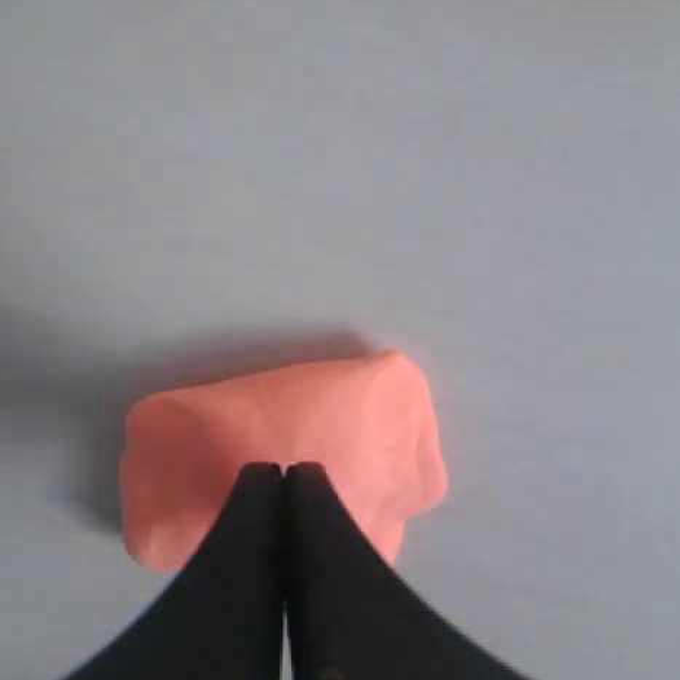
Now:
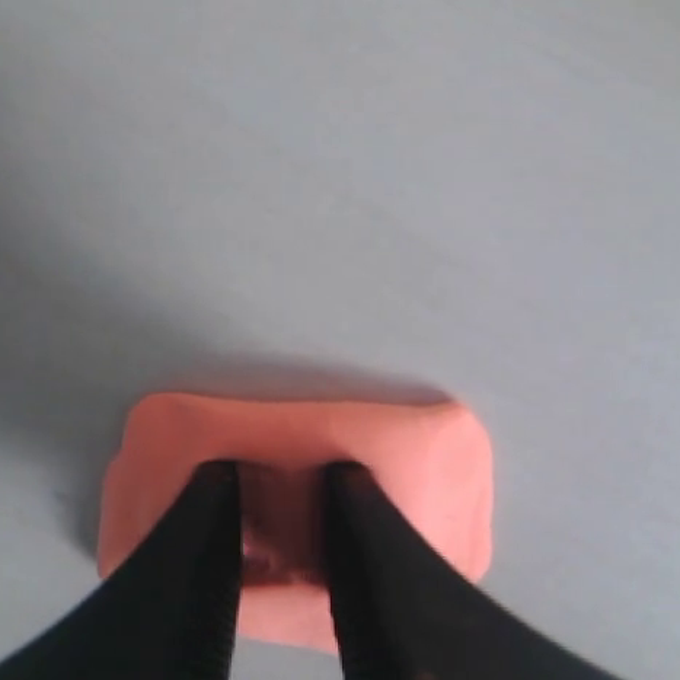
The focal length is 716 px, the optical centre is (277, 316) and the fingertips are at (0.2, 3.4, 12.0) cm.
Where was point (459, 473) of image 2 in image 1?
[397, 412]
